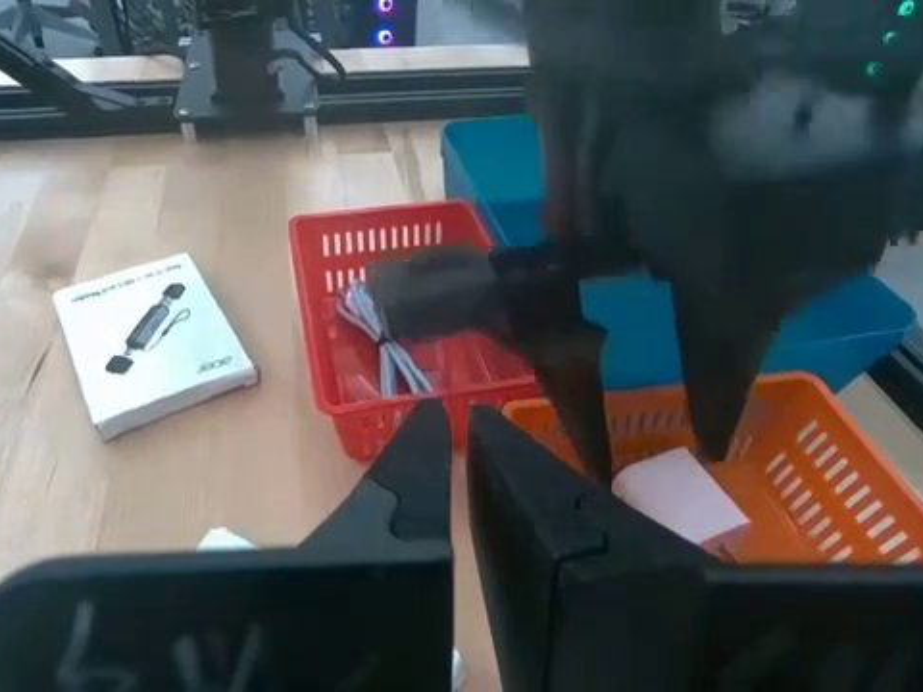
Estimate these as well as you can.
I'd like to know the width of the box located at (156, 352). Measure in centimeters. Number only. 8.5
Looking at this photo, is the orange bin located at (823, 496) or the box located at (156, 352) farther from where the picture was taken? box
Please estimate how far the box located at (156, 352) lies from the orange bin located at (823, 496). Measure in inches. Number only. 13.4
